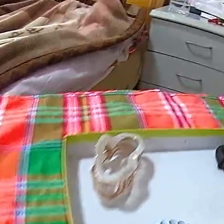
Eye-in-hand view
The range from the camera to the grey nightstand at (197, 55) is thirty-seven inches.
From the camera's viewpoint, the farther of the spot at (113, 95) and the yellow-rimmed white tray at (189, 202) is the spot at (113, 95).
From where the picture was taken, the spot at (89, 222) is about nine inches away.
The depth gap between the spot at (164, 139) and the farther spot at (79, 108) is three inches.
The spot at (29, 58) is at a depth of twenty-three inches.
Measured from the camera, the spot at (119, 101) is sixteen inches away.
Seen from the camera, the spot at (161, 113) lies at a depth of fifteen inches.
